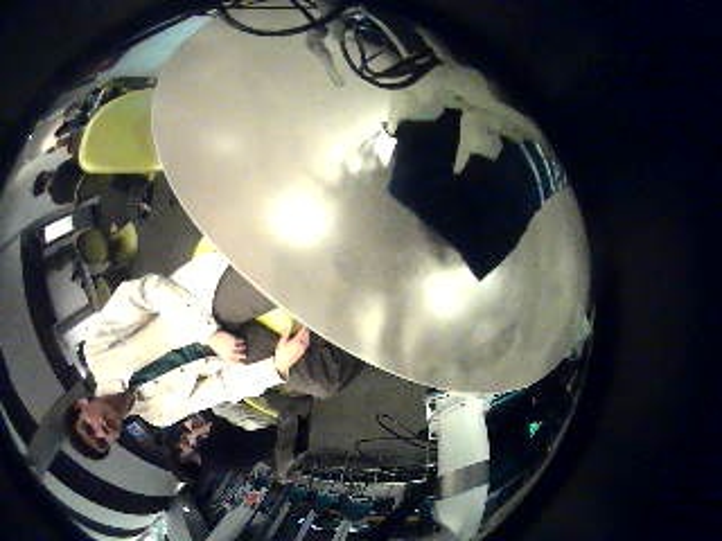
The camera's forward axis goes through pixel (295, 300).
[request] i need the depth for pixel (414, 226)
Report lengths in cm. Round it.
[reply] 9 centimetres or so.
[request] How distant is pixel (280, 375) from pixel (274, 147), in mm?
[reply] Roughly 516 millimetres.
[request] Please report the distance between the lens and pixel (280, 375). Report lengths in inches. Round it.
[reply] Close to 19 inches.
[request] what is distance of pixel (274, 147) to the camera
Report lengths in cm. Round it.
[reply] Maybe 10 centimetres.
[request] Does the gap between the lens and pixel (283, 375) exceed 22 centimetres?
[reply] Yes.
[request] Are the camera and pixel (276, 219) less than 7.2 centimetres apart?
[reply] No.
